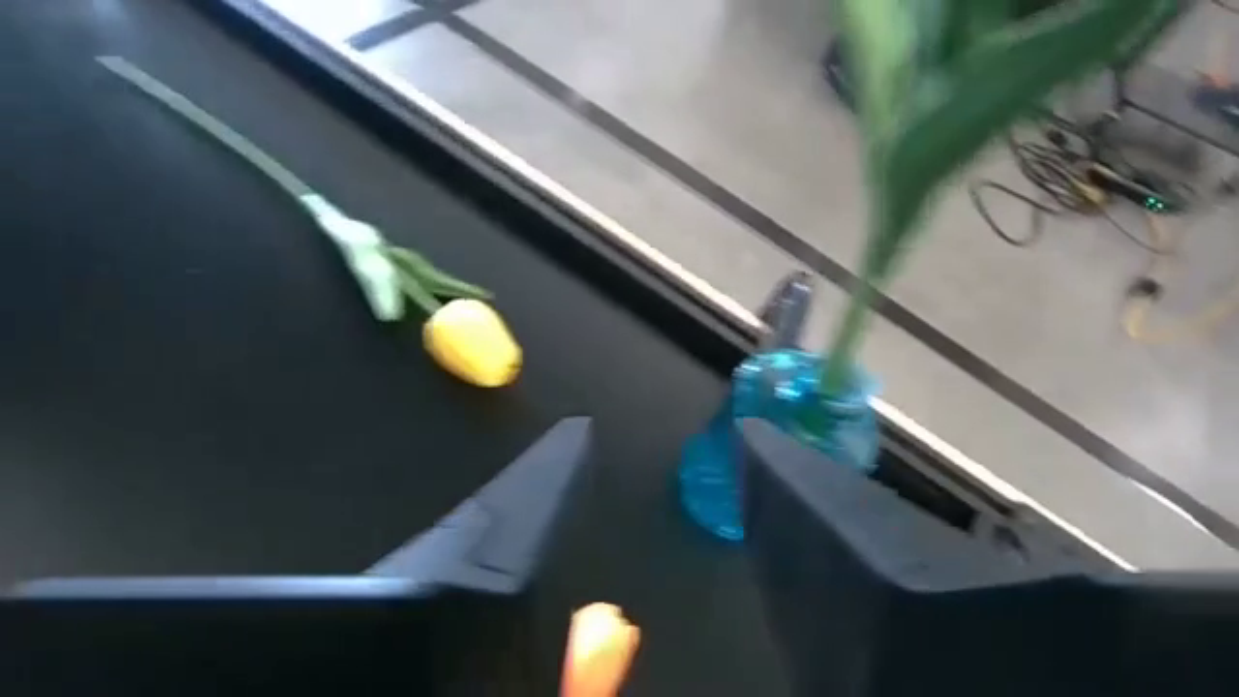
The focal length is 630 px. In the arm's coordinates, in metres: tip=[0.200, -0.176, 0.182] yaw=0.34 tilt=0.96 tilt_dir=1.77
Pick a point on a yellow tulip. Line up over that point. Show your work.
Yellow tulip: pixel (467, 337)
Spot straight below the gripper: (553, 633)
Gap right in the image ≈ -0.052 m
Gap up in the image ≈ 0.129 m
Image right, in the arm's axes = (cos(yaw), sin(yaw)) = (cos(0.34), sin(0.34)) = (0.943, 0.333)
Image up, in the arm's axes = (-sin(yaw), cos(yaw)) = (-0.333, 0.943)
Move = gap right * image right + gap up * image up = -0.052 * (0.943, 0.333) + 0.129 * (-0.333, 0.943) = (-0.092, 0.104) m
Goal = tip + move = (0.200, -0.176) + (-0.092, 0.104) = (0.108, -0.072) m
Distance to move = sqrt((-0.092)^2 + 0.104^2) = 0.139 m
Lined up to begin with (within 0.02 m)? 0.139 >= 0.02, so no
